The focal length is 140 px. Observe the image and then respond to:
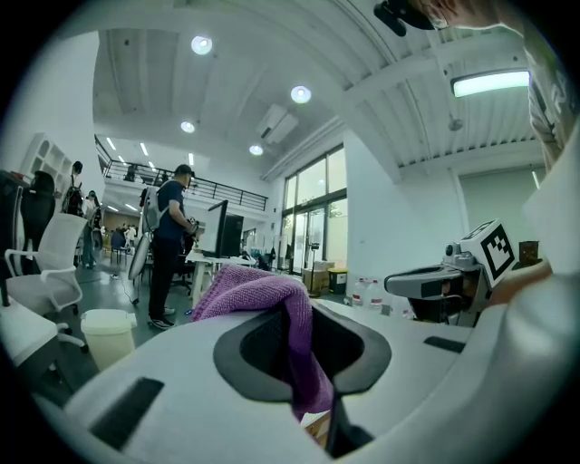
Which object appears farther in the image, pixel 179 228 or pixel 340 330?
pixel 179 228

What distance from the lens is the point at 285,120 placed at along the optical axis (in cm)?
383.3

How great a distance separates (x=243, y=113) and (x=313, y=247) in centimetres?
514.4

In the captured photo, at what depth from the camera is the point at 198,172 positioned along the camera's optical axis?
4.932 meters

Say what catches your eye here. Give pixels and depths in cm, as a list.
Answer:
- purple knitted cloth (257, 295): 8.2 cm

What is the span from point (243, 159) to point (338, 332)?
23.346ft

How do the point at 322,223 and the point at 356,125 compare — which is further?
the point at 322,223

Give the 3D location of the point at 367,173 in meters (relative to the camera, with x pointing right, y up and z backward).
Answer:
(1.730, 1.397, -2.890)

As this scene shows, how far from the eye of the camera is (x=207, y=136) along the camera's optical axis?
4.609 m

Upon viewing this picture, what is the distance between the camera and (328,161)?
4392 millimetres

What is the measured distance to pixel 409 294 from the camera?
0.492 feet

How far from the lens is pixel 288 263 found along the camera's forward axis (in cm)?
495.2

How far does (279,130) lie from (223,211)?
471.3cm

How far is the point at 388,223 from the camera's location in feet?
7.964

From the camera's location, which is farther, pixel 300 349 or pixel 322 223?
pixel 322 223

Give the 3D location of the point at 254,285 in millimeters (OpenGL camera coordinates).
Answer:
(-27, -36, -87)

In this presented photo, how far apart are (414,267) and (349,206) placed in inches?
77.70

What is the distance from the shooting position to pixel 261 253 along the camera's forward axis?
18.171 ft
